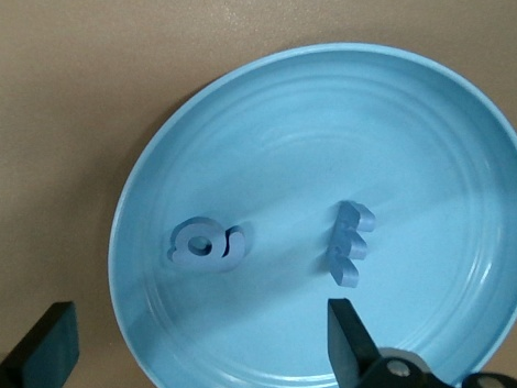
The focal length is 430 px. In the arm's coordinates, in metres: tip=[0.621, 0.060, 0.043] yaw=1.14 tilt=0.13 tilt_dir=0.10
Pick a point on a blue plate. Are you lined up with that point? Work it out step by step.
Blue plate: pixel (310, 128)
Spot straight below the gripper: (202, 258)
Offset right in the picture ~ 0.052 m
Offset up in the picture ~ 0.060 m
Picture right, in the arm's axes = (cos(yaw), sin(yaw)) = (cos(1.14), sin(1.14)) = (0.418, 0.909)
Picture up, in the arm's axes = (-sin(yaw), cos(yaw)) = (-0.909, 0.418)
Move = offset right * picture right + offset up * picture up = 0.052 * (0.418, 0.909) + 0.060 * (-0.909, 0.418) = (-0.033, 0.072) m
Goal = tip + move = (0.621, 0.060) + (-0.033, 0.072) = (0.588, 0.132) m
Distance to move = sqrt((-0.033)**2 + 0.072**2) = 0.079 m
Lined up (within 0.02 m)? 0.079 >= 0.02, so no
